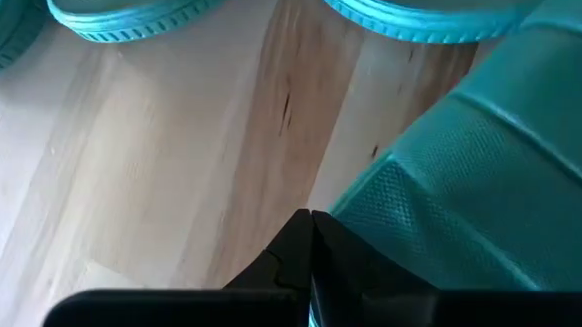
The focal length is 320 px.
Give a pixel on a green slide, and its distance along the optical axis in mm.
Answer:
(484, 187), 107 mm

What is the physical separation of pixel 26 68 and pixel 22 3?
0.103 ft

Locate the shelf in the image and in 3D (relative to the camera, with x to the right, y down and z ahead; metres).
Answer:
[124, 16], at (-0.073, -0.064, 0.140)

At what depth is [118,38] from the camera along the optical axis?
0.149 metres

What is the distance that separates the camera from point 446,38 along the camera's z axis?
0.128 meters

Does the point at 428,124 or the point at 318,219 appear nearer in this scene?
the point at 318,219

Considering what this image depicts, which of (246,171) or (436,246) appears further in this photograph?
(246,171)

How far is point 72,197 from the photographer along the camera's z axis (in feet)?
0.505

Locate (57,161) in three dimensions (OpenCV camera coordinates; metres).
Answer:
(-0.116, -0.001, 0.158)

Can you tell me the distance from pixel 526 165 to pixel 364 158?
2.17 inches

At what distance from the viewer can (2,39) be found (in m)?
0.159

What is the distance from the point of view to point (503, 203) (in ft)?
0.348

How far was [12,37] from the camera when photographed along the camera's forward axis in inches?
6.39

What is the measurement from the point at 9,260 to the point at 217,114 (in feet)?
0.414

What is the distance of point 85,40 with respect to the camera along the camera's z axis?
0.538 feet

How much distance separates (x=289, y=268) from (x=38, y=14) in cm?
19.4

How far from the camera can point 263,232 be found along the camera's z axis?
0.138 m

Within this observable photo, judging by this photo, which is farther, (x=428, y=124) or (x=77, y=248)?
(x=77, y=248)

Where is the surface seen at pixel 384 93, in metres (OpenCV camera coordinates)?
(0.039, -0.029, 0.138)
